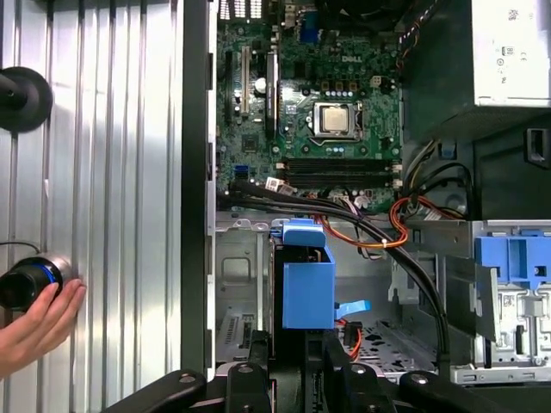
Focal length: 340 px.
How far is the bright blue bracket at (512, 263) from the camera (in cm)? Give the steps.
True size: about 4.1 cm
Edges: (512, 236), (512, 283)
Size in pixels = 283 - 236 = 47 px
Depth = focal length * true size / size in pixels = 340 * 4.1 / 47 = 29.7 cm
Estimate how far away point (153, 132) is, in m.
0.44
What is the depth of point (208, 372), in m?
0.27
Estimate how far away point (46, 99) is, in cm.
43.1
